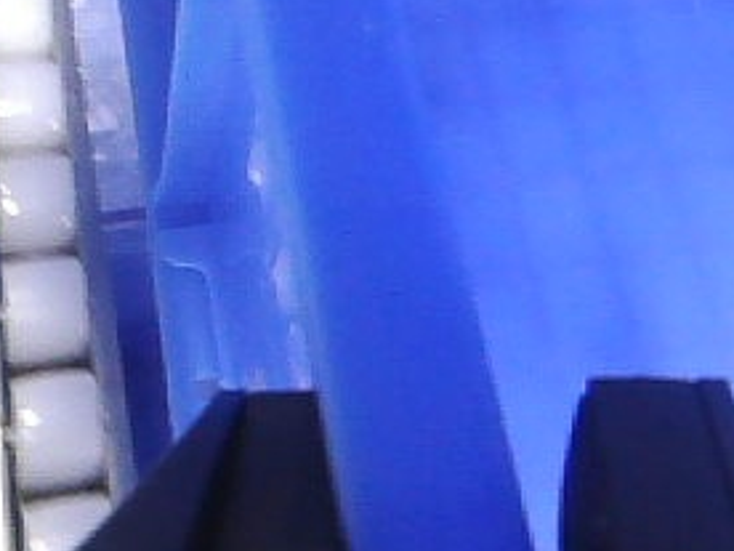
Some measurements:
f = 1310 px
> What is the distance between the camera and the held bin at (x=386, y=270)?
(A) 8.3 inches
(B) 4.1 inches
(B)
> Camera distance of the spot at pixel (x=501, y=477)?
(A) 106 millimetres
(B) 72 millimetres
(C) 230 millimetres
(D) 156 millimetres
(A)
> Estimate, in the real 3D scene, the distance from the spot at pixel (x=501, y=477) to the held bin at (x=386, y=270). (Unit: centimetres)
1.9 centimetres
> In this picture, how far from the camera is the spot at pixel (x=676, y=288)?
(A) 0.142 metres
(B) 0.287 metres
(B)
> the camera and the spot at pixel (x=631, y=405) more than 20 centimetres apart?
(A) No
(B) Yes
(A)
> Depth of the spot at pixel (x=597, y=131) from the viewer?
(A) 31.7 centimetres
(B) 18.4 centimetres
(A)
